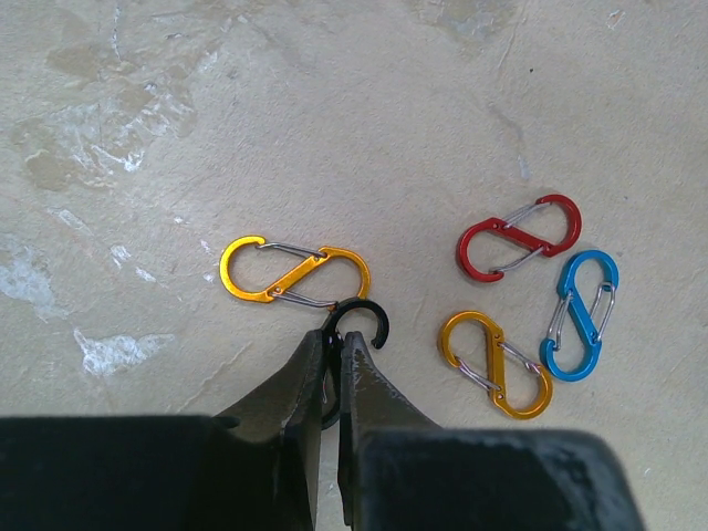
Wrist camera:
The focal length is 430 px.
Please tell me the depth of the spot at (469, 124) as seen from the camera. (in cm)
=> Close to 16.1 centimetres.
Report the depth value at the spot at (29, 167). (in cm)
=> Approximately 13.7 centimetres.
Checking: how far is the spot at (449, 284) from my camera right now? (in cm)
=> Close to 16.0 centimetres.
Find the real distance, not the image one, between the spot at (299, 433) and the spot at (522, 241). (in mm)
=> Looks like 121 millimetres.
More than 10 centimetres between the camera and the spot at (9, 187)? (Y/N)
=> Y
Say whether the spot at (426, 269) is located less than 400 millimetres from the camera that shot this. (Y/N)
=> Y
